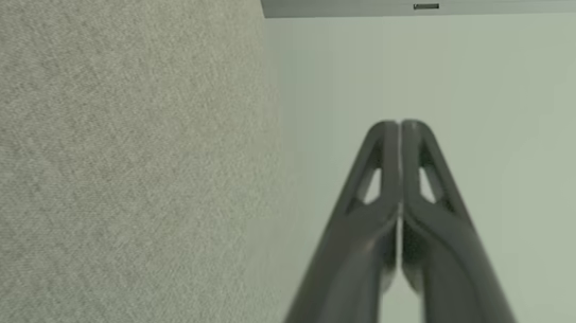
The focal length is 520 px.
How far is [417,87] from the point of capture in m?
0.741

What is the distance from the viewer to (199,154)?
1.001 ft

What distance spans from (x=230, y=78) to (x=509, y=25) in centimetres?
46.8

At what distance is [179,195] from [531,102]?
597mm

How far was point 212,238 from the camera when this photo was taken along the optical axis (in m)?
0.322

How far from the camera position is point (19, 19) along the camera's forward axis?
0.608ft

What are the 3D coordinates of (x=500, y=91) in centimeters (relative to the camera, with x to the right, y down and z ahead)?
(31.0, -10.1, 71.0)

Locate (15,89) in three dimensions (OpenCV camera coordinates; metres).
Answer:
(-0.089, -0.024, 0.186)

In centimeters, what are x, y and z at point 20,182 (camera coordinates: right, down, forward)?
(-8.7, 0.6, 19.0)

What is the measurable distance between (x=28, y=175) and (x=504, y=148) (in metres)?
0.713

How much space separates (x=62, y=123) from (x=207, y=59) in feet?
0.401

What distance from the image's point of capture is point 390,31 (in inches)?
27.50

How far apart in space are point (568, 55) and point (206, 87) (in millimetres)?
557

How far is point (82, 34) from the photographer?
0.698 feet

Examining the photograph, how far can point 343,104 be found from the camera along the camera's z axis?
794 millimetres

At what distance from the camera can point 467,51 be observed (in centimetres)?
68.6

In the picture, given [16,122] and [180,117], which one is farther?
[180,117]

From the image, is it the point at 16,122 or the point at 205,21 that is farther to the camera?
the point at 205,21

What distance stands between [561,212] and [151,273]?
757 mm

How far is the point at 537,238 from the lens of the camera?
2.826ft
